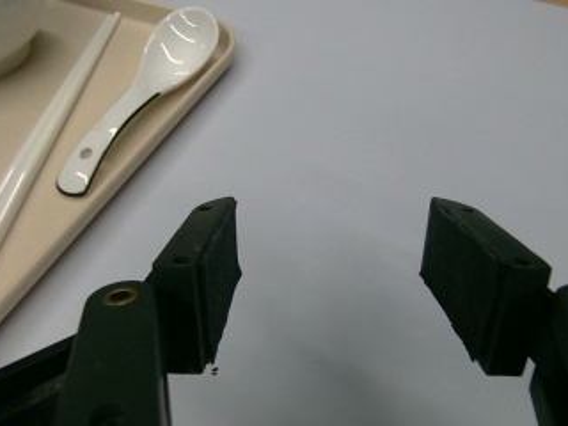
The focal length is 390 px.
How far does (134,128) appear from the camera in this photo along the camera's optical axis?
206mm

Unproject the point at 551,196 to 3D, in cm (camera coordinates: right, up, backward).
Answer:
(13.1, 0.8, -18.3)

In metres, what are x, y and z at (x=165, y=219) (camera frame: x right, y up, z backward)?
(-0.054, -0.003, -0.178)

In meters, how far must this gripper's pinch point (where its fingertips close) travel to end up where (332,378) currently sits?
0.059

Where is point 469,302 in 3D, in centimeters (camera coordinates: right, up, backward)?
(4.0, -1.9, -8.0)

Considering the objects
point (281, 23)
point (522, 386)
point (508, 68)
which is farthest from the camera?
point (281, 23)

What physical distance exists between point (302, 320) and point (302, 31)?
0.202 m

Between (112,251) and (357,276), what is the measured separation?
0.106 meters

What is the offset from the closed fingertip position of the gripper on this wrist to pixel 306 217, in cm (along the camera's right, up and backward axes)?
(-0.2, 0.4, -6.6)

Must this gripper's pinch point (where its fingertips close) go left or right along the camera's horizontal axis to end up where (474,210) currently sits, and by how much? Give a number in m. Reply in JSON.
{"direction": "right", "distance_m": 0.033}

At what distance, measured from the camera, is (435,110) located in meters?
0.218

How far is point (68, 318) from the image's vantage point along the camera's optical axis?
15.3 cm

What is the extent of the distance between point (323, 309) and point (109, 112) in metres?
0.144

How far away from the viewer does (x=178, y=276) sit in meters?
0.071

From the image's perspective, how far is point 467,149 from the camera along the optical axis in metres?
0.200

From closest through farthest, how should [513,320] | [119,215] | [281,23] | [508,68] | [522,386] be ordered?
[513,320], [522,386], [119,215], [508,68], [281,23]

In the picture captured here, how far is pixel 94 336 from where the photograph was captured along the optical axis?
60 millimetres

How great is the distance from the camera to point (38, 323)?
0.496 ft

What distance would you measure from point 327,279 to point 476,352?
0.086 m

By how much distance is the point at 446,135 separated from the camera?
0.678 feet

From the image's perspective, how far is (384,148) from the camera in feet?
0.661

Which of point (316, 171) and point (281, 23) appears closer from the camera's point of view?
point (316, 171)

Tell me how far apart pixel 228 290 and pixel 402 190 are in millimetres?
121

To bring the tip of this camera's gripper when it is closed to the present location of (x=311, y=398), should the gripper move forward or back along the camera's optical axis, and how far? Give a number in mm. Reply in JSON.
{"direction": "forward", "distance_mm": 22}

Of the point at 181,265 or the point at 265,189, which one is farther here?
the point at 265,189

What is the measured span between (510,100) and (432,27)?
83mm
